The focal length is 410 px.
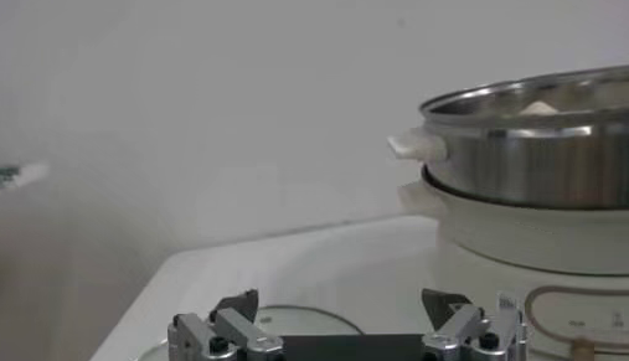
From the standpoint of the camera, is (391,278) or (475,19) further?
(475,19)

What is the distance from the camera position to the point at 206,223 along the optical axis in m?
0.73

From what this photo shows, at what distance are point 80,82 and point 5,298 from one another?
1.437 ft

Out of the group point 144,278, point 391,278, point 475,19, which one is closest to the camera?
point 391,278

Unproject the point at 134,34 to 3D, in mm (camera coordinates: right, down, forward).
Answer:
(-278, -225, 641)

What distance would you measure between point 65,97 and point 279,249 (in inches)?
16.70

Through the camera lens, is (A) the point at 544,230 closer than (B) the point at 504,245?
Yes

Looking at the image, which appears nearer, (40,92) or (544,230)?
(544,230)

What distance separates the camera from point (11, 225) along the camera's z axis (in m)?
0.72

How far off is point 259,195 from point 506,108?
411 mm

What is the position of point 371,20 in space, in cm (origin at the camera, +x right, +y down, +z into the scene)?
(8.9, -24.7, 64.3)

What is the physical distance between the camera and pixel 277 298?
0.53 m

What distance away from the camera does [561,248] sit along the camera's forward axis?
31.1 cm

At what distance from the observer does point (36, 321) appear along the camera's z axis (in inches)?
30.23

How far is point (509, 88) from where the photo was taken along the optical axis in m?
0.51

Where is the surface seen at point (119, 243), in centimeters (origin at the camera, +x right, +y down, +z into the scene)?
(-35.2, 11.4, 73.2)

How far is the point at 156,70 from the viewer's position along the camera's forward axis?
0.66 m

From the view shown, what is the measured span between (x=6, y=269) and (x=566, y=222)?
2.890ft

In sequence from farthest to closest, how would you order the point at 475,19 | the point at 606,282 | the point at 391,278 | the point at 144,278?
1. the point at 144,278
2. the point at 475,19
3. the point at 391,278
4. the point at 606,282

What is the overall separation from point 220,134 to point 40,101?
0.29 meters

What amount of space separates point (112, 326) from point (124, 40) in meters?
0.52

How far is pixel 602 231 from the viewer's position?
292 mm

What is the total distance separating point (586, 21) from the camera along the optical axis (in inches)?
25.58
